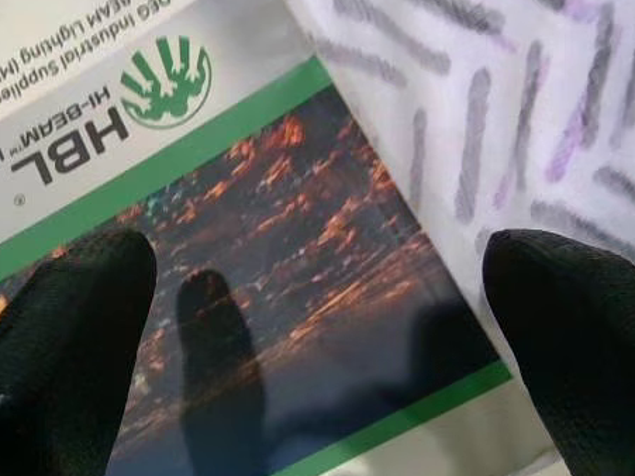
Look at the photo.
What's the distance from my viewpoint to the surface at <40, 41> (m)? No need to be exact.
Roughly 0.13 metres
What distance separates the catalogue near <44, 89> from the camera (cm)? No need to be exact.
Roughly 13 centimetres
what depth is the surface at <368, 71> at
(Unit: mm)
Roughly 134 millimetres
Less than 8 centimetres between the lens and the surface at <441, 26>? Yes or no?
No
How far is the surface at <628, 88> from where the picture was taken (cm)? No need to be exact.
Roughly 13 centimetres
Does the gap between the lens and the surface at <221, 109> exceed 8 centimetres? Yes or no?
Yes
